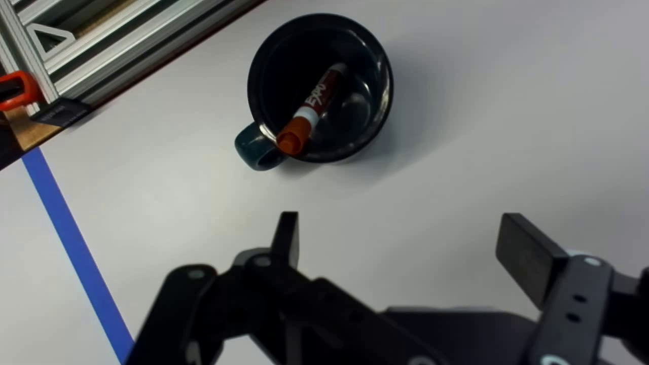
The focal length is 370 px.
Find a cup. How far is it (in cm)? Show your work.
Pixel: (321, 39)
Endpoints: (248, 82), (388, 112)
Size in the image = √((388 − 248)² + (112 − 82)²) = 143 px
Actual size ≈ 10.1 cm
Distance from the camera = focal length × actual size ÷ size in the image = 370 × 10.1 ÷ 143 = 26.1 cm
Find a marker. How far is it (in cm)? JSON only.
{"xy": [294, 135], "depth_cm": 24.3}
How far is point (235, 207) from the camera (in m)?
0.36
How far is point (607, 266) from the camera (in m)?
0.11
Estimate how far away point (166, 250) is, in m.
0.37
